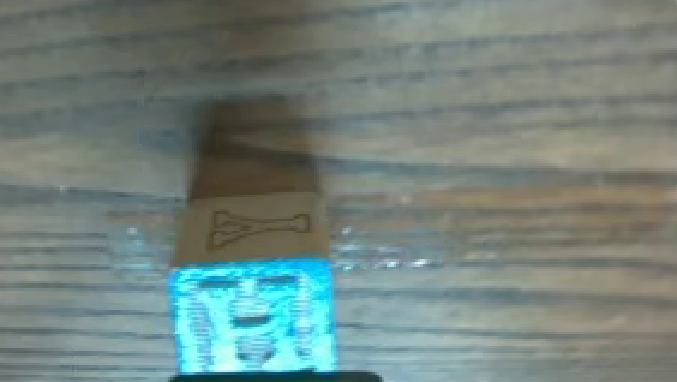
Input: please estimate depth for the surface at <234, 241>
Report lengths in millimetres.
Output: 148 mm, roughly.
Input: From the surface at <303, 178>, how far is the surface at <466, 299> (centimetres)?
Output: Close to 4.8 cm.
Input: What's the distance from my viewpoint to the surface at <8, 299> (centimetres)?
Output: 17.5 cm or so.
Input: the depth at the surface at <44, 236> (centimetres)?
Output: Approximately 17.0 cm.
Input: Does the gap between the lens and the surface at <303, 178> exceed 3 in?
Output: yes
